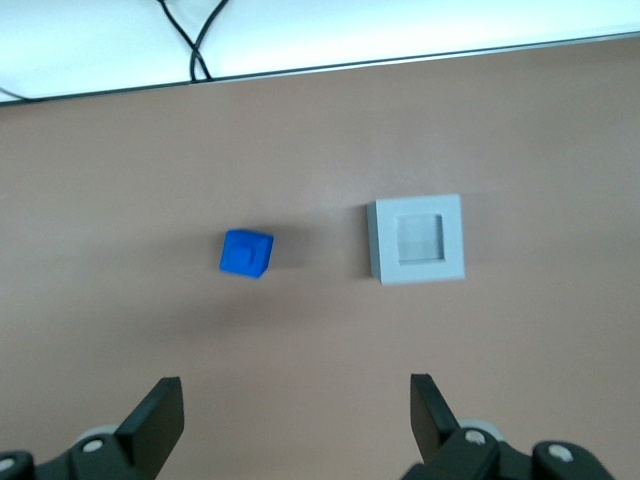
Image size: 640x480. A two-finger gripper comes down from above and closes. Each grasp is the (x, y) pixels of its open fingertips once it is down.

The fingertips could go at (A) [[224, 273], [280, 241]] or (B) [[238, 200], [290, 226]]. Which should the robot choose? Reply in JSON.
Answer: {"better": "A", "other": "misses"}

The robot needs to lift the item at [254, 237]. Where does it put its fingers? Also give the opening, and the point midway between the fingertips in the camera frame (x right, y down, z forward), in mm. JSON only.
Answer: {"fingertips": [[219, 246], [277, 258]], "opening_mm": 70, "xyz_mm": [-91, 14, 461]}

